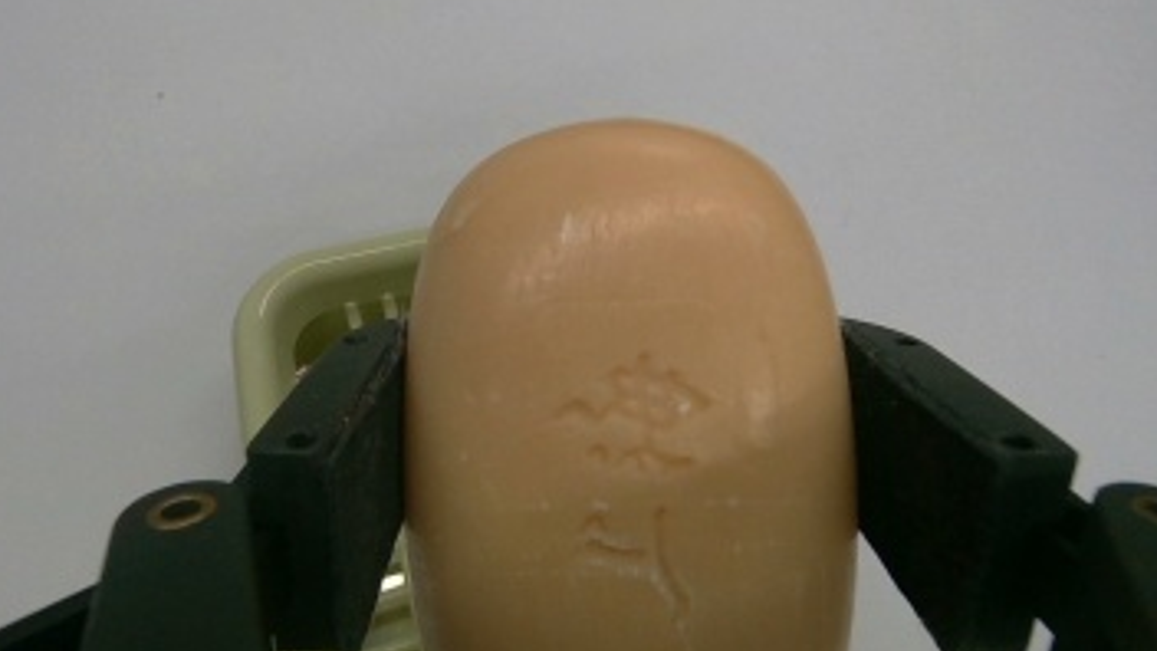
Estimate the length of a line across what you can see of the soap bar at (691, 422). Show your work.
Physical size ≈ 5.2 cm
Endpoints: (405, 422), (849, 422)
Size in pixels = 849 − 405 = 444 px
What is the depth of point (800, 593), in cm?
7.7
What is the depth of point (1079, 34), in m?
0.26
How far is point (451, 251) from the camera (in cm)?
8.5
